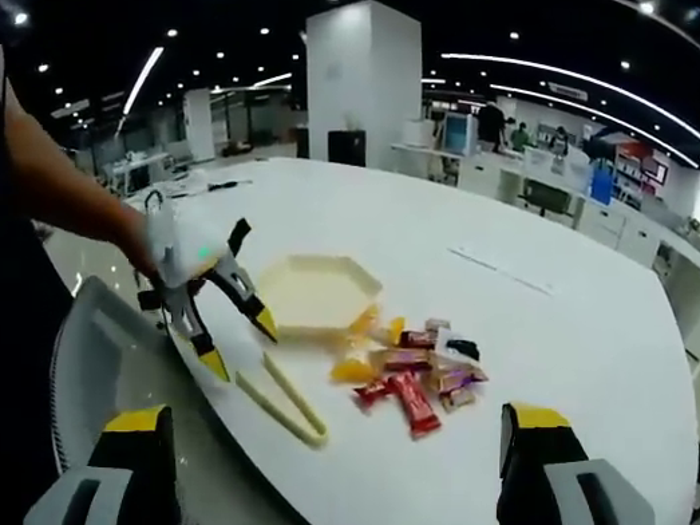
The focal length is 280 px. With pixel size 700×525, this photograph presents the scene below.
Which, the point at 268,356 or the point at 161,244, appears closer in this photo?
the point at 161,244

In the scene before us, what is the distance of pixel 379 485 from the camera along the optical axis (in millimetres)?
208

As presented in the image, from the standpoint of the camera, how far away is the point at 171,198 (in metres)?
1.102

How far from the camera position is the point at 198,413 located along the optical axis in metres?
0.277

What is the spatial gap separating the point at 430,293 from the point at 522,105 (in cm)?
757.7

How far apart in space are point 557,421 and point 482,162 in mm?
2569

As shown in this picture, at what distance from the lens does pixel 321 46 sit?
274.1cm

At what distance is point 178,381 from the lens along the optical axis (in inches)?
12.26

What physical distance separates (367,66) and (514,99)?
5.231 m

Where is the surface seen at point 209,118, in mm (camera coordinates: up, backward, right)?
(3228, -5079, -3002)

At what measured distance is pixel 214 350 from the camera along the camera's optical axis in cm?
27.6

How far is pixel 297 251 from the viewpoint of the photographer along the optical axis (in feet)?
2.051

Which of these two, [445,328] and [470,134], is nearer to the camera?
[445,328]

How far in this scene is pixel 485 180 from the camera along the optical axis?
7.323 ft

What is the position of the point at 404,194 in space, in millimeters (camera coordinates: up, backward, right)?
(260, -1050, 210)

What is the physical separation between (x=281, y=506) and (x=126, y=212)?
365 mm

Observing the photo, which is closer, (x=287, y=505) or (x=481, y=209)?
(x=287, y=505)

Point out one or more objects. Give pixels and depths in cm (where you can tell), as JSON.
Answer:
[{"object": "container", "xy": [313, 291], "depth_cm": 48.5}, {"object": "snacks", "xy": [411, 366], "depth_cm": 32.9}, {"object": "chair", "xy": [117, 401]}]
